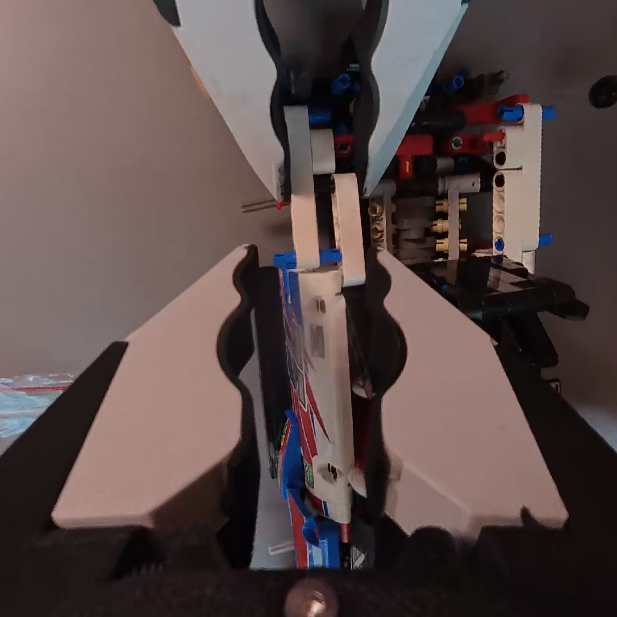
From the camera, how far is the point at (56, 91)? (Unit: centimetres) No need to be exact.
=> I'd say 17 centimetres.
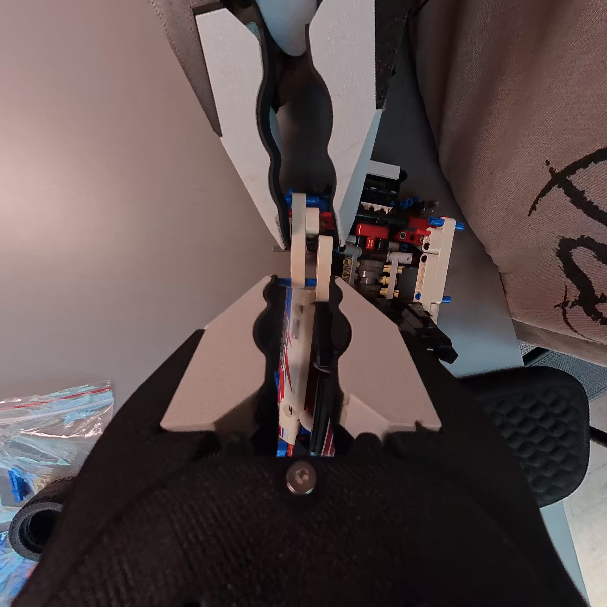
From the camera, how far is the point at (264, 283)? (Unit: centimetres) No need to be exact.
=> I'd say 12 centimetres.
